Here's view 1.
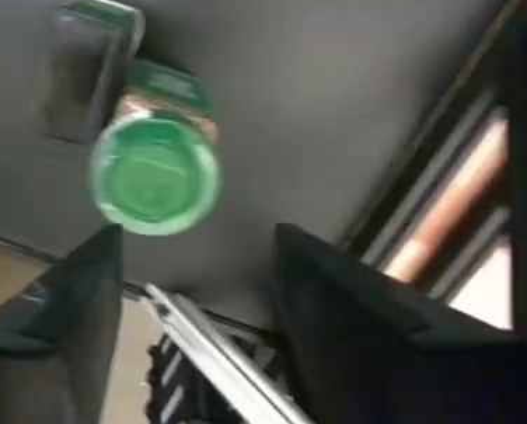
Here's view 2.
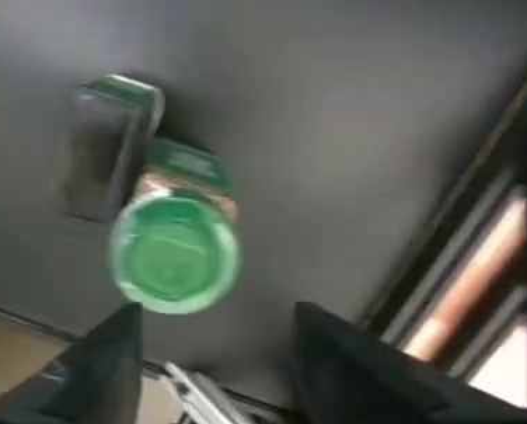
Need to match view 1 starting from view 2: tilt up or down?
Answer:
Down.
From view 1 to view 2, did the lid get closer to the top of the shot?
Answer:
No.
